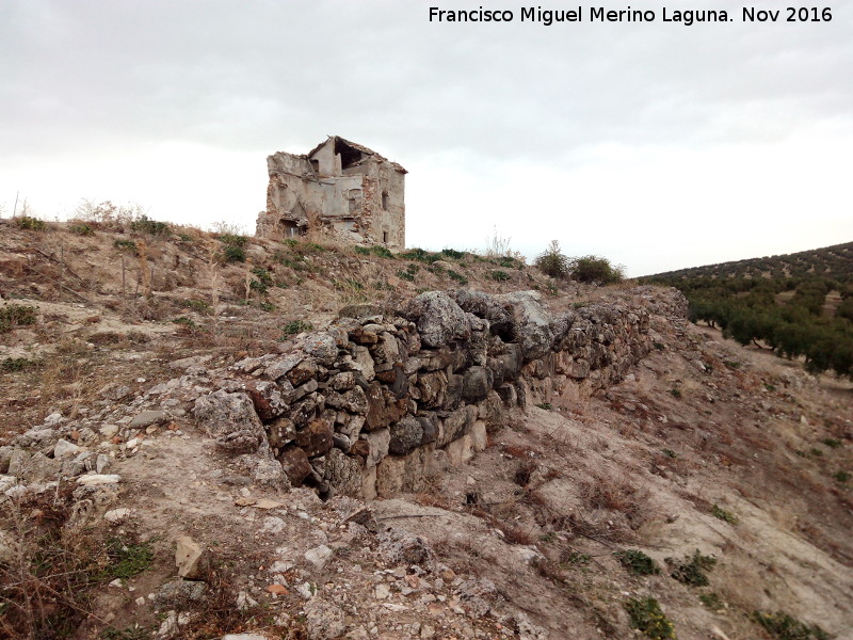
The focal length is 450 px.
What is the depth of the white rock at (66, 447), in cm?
306.3
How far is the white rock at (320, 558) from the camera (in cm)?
268.4
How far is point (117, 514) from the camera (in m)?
2.609
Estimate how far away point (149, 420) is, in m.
3.537
